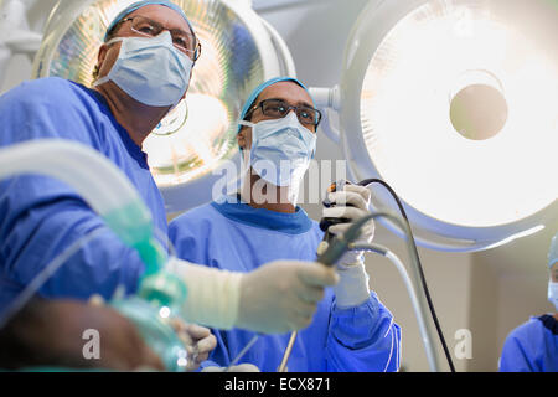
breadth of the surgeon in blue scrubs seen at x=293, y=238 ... 40 centimetres
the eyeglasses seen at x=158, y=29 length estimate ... 16 centimetres
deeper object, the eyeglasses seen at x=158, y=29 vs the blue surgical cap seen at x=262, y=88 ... the blue surgical cap
